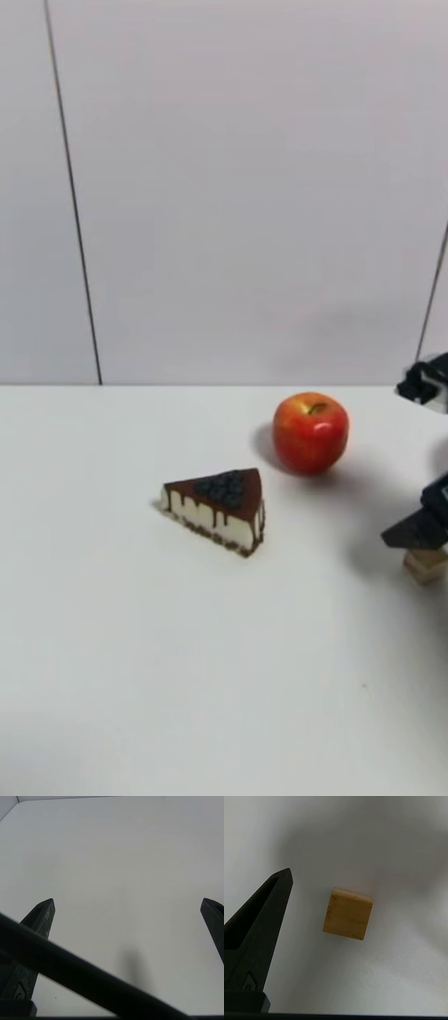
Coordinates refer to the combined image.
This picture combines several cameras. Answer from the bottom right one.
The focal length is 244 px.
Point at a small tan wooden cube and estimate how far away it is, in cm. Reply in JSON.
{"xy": [347, 918], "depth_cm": 14.2}
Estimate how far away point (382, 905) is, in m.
0.169
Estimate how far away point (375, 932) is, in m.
0.170
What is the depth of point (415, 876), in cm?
16.8
